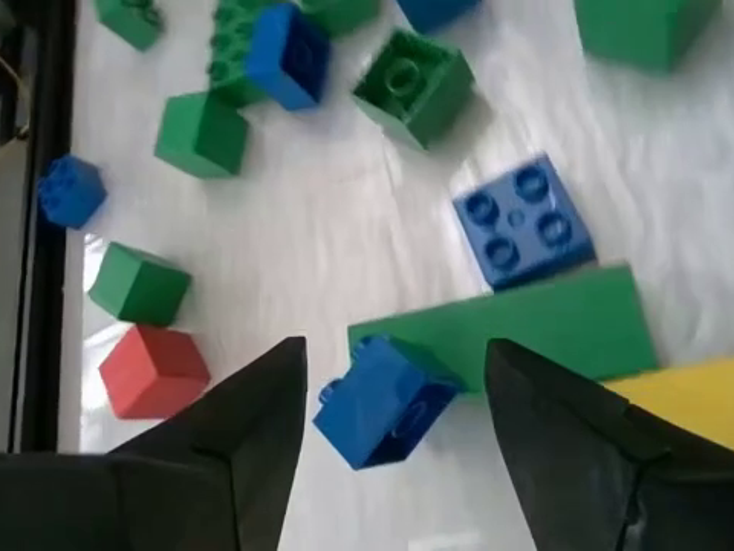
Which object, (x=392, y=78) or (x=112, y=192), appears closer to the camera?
(x=392, y=78)

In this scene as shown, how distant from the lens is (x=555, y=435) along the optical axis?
77mm

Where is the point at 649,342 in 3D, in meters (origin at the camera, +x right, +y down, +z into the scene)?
(0.076, 0.018, 0.137)

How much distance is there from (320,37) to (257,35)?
2.9 cm

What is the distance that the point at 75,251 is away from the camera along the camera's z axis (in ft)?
0.978

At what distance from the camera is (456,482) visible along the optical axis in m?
0.161

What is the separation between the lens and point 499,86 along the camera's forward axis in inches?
7.37

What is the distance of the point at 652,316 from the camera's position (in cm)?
14.7

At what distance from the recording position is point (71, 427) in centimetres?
26.1

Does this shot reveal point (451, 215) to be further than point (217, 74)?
No

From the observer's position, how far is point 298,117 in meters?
0.232

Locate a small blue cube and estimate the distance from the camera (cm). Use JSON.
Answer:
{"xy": [379, 401], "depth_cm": 13.4}

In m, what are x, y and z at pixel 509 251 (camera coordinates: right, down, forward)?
(0.044, -0.007, 0.155)

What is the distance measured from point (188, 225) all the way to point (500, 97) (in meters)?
0.161

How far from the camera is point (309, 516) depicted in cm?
18.2

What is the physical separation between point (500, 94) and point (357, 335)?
103 millimetres

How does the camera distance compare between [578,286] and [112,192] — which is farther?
[112,192]
